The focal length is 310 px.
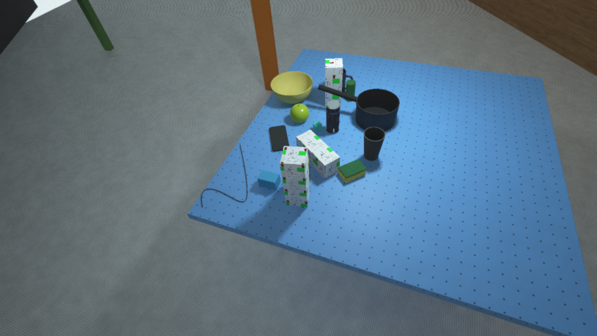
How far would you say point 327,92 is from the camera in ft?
4.215

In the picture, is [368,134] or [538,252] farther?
[368,134]

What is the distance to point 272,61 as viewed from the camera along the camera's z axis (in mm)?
2428

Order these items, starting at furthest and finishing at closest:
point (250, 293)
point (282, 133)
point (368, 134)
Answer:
point (250, 293) → point (282, 133) → point (368, 134)

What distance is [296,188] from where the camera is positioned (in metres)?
0.965

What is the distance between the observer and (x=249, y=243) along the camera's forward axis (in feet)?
5.610

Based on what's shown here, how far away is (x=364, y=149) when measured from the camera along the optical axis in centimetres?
113.1

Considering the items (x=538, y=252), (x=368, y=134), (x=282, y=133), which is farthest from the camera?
(x=282, y=133)

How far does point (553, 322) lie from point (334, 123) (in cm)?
87.2

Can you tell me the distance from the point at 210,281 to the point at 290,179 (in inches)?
37.42

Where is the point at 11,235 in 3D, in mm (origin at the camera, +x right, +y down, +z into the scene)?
(-1725, 403, 1850)

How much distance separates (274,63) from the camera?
7.974 feet

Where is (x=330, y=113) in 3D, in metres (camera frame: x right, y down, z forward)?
(0.122, -0.211, 1.183)

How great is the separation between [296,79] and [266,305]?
3.590ft

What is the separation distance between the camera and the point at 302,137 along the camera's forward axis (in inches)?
45.67

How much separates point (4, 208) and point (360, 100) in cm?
233.3

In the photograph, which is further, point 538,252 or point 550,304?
point 538,252

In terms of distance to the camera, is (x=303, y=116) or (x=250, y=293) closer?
(x=303, y=116)

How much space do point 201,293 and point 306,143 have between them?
975 millimetres

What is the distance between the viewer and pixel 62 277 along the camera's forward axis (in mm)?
1651

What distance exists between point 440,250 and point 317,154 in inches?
19.44

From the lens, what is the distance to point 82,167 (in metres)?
2.194

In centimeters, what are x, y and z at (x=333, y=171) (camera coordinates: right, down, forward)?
(12.7, 1.3, 111.6)
